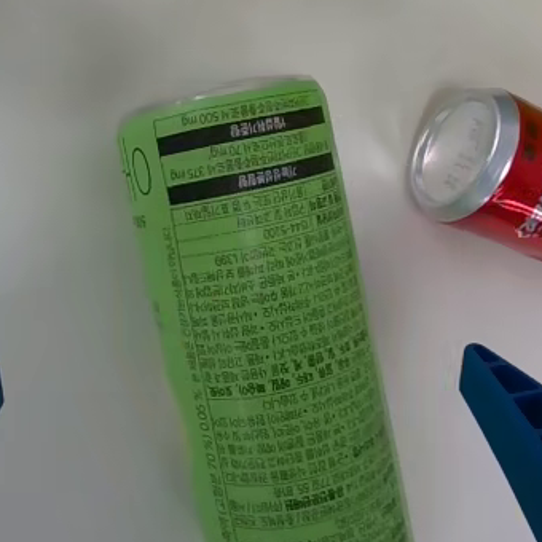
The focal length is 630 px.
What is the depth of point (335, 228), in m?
0.169
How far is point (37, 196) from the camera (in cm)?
20.1
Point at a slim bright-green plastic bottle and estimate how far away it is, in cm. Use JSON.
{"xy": [274, 377], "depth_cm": 16.0}
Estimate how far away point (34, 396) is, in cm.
19.8
